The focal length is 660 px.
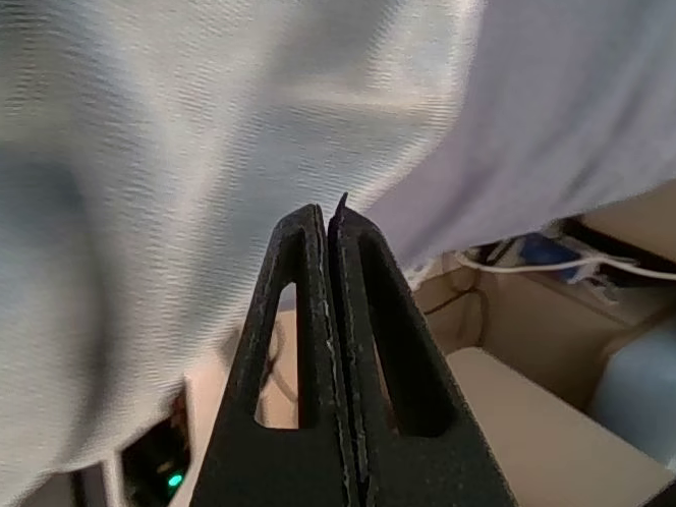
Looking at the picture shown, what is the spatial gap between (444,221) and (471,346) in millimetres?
1169

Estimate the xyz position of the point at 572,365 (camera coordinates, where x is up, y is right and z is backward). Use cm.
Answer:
(-20.8, 43.0, -127.4)

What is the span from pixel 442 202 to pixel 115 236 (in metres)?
0.171

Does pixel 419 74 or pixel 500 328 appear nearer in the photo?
pixel 419 74

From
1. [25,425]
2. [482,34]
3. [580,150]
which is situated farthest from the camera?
[580,150]

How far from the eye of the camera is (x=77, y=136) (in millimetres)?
109

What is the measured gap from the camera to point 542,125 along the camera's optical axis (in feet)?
0.920

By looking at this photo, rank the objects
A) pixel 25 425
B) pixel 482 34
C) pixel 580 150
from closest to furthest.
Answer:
pixel 25 425
pixel 482 34
pixel 580 150

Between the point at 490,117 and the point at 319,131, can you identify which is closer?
the point at 319,131

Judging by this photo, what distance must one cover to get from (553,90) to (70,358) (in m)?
0.218

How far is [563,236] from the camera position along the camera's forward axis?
136.9 cm

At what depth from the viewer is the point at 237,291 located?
145 millimetres

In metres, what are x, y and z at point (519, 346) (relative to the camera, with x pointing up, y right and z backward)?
(-0.183, 0.353, -1.348)

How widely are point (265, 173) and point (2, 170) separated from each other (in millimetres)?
56

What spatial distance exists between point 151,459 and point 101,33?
28.02 inches

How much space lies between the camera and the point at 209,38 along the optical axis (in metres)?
0.132

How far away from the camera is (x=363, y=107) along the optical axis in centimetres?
15.6

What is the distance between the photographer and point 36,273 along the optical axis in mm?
113

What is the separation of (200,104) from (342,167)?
38 mm

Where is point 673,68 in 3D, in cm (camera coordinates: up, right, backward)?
(8.8, 15.9, -33.0)

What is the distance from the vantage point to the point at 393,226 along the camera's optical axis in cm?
25.7

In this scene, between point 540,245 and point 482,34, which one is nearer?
point 482,34

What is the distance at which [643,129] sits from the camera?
1.156 ft
